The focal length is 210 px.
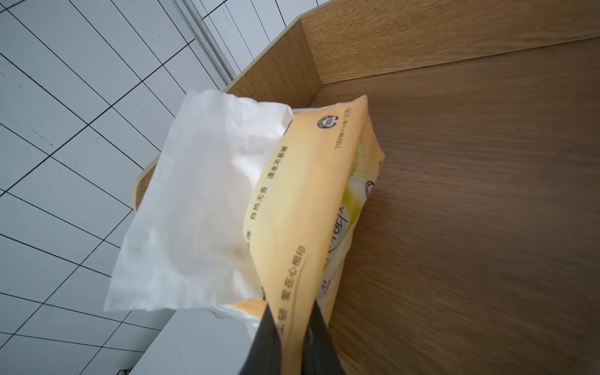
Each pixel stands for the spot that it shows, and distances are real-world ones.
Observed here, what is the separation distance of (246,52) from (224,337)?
634mm

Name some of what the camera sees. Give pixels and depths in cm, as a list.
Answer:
- pale orange tissue pack [308,194]: 9.1 cm

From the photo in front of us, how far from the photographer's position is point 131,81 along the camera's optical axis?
1.535 ft

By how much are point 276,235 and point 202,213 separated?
5.4 cm

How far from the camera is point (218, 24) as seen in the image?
1.640ft

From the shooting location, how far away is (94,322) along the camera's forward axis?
503 millimetres

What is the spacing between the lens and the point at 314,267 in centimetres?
7.8

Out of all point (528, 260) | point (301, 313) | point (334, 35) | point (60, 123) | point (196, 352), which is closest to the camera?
point (301, 313)

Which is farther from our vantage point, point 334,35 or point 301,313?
point 334,35

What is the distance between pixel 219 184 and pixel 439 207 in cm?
13.1

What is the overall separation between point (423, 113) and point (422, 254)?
110mm

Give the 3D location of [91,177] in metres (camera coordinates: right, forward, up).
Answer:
(-0.434, 0.449, 0.020)

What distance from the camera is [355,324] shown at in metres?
0.11

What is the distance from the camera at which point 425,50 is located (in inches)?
7.59

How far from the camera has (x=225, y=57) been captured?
0.57 m

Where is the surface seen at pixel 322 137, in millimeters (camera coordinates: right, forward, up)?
(15, 106, 23)

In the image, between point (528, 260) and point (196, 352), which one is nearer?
point (528, 260)

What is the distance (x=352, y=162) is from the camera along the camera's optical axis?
0.10 meters
